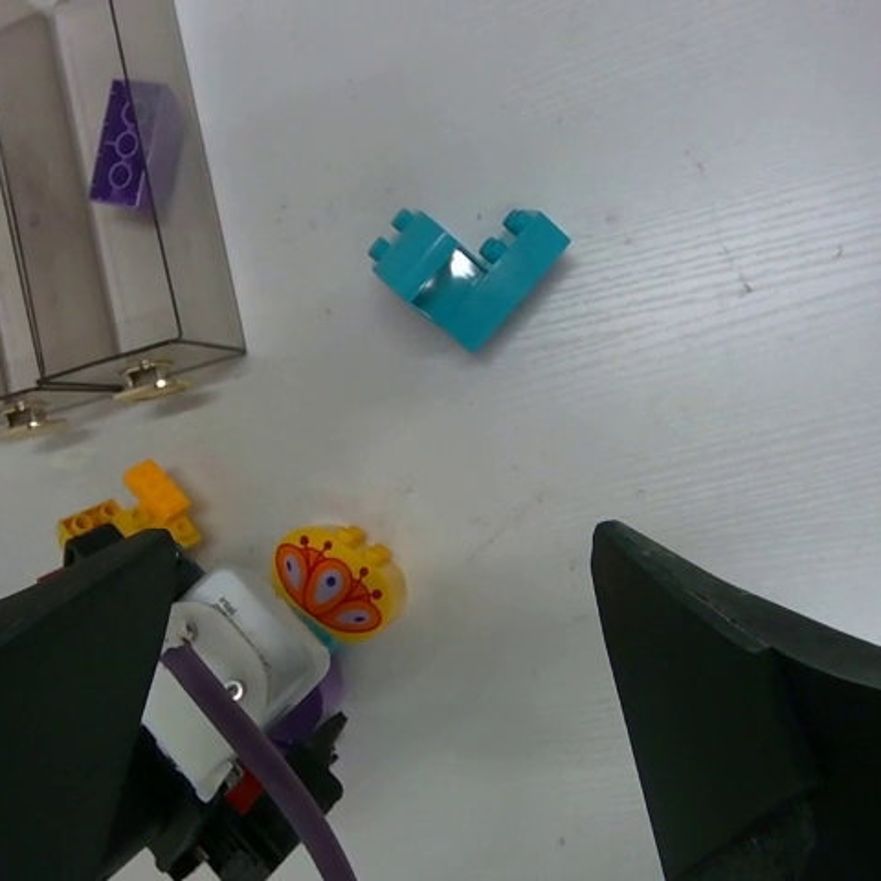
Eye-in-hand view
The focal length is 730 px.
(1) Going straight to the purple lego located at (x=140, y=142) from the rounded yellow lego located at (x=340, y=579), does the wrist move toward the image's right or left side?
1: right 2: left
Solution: 2
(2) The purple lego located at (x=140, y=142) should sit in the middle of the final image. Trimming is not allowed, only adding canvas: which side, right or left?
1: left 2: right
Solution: 1
